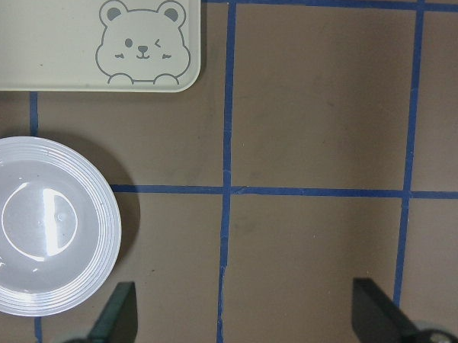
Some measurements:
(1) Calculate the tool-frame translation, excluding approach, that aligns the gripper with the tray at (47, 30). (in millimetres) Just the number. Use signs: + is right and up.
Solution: (-217, 185)
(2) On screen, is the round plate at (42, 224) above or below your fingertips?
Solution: Above
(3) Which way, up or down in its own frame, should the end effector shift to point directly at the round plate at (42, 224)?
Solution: down
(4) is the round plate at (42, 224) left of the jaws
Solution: Yes
